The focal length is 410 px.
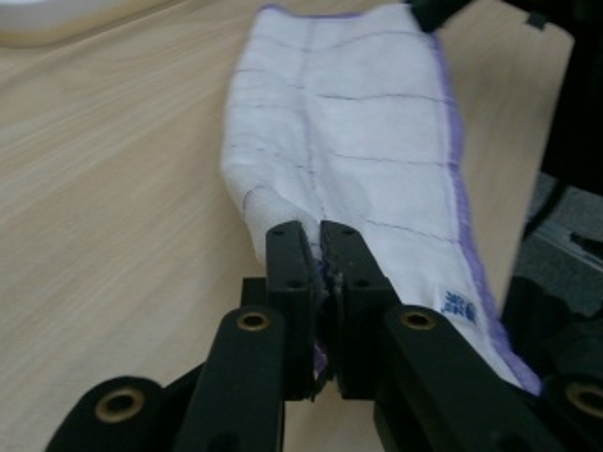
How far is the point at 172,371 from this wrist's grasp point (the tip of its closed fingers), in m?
0.07

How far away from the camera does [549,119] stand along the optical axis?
0.33 meters

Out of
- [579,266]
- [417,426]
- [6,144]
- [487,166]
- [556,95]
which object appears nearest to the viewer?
[417,426]

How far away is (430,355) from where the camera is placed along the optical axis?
2.46 inches

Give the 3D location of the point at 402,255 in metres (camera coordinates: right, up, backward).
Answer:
(0.043, -0.013, -0.180)

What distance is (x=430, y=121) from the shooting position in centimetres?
23.4

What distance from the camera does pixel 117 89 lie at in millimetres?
221

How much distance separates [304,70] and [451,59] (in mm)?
165

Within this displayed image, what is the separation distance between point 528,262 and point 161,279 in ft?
4.04

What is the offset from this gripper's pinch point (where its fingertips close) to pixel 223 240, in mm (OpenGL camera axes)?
(-37, 1, -64)

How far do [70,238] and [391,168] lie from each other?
0.15 metres

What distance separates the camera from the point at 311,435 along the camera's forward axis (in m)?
0.14

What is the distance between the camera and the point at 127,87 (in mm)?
223

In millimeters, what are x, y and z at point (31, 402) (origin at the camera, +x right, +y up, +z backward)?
(-84, -55, -121)

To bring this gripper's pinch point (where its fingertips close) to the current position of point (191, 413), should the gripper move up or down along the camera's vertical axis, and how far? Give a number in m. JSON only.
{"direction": "down", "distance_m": 0.016}

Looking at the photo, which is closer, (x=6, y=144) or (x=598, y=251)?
(x=6, y=144)

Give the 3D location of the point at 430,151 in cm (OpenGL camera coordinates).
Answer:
(7.0, 4.0, -22.7)

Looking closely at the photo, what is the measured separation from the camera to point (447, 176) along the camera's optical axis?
8.61 inches

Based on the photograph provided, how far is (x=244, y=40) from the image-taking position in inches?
11.27

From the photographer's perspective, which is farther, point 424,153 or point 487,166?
point 487,166

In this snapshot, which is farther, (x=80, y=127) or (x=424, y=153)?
(x=424, y=153)

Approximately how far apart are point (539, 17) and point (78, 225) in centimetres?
52.6

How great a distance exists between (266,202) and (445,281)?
8.4 centimetres

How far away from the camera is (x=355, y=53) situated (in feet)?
0.85

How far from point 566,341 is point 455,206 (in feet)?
0.56

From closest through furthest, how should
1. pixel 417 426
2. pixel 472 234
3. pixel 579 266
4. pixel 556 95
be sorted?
pixel 417 426, pixel 472 234, pixel 556 95, pixel 579 266

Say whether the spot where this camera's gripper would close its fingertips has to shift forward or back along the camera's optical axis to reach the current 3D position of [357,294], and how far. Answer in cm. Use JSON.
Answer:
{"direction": "back", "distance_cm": 3.6}
